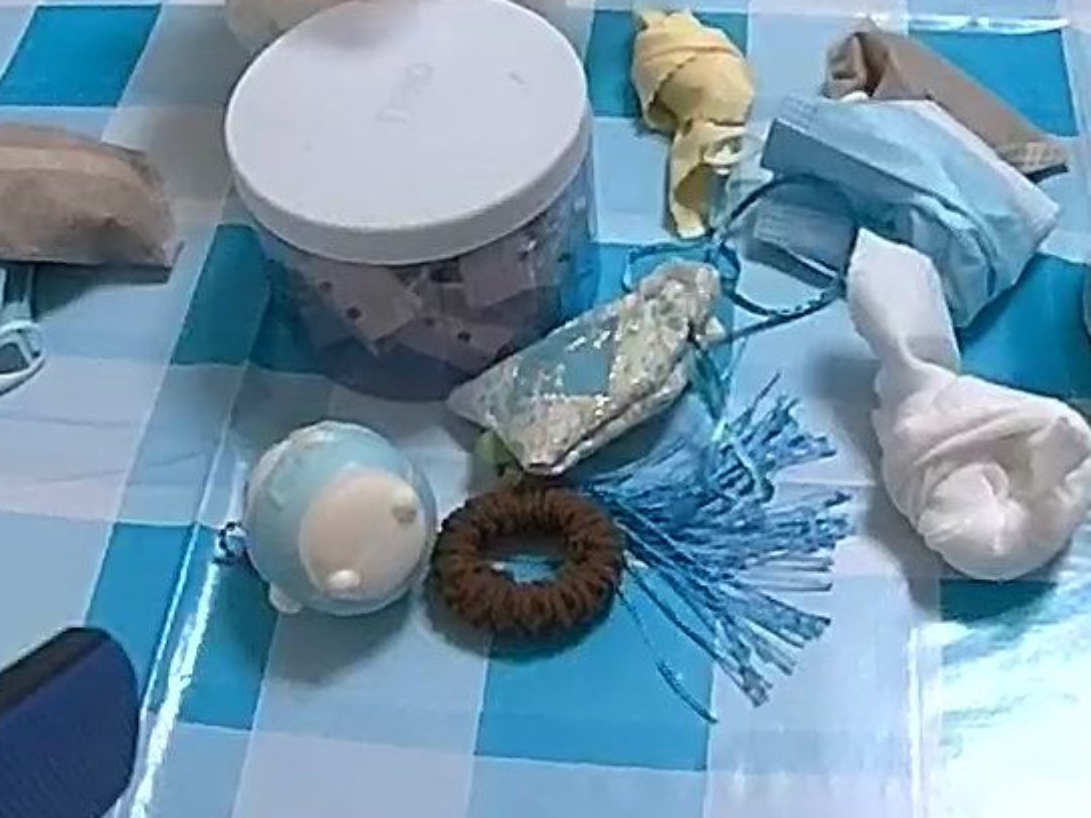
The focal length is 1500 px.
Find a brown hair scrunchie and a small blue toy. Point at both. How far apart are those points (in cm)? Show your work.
Brown hair scrunchie: at (530, 544), depth ≈ 37.2 cm
Small blue toy: at (339, 520), depth ≈ 33.7 cm
Gap in the image plane ≈ 4.3 cm
Depth gap = 37.2 − 33.7 = 3.5 cm
Total distance = √(gap in the image plane² + depth gap²) = √(4.3² + 3.5²) = 5.5 cm
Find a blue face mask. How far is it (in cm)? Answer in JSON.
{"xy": [907, 189], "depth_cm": 41.0}
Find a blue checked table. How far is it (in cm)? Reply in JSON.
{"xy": [1047, 750], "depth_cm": 33.3}
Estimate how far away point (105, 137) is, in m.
0.487
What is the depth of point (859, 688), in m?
0.347
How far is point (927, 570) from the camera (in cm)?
36.8
